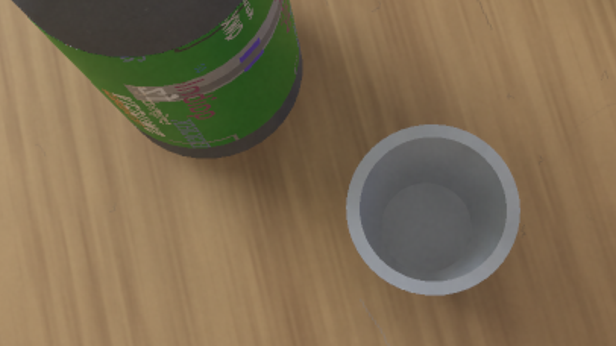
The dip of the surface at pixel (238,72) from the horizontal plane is 90 degrees.
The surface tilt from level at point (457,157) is 80 degrees.
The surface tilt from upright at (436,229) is 90 degrees.
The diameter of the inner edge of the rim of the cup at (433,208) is 0.043 meters.
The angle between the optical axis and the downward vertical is 14 degrees.
